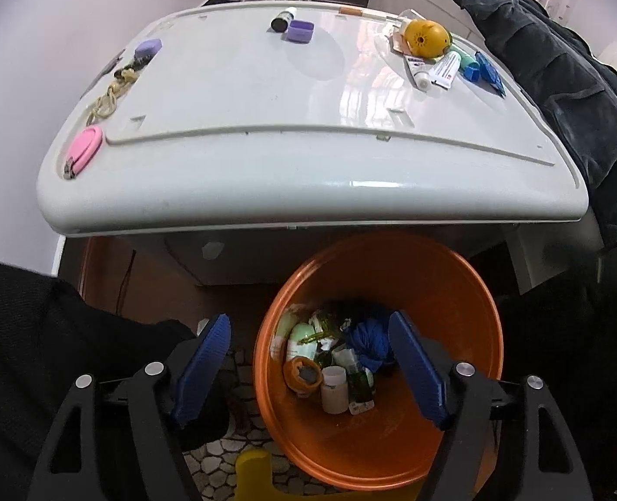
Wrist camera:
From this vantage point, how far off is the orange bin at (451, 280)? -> Close to 258 mm.
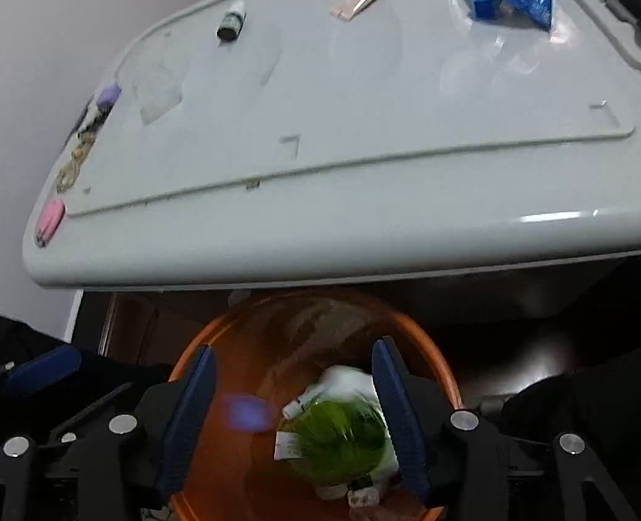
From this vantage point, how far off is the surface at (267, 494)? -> Close to 368 mm.
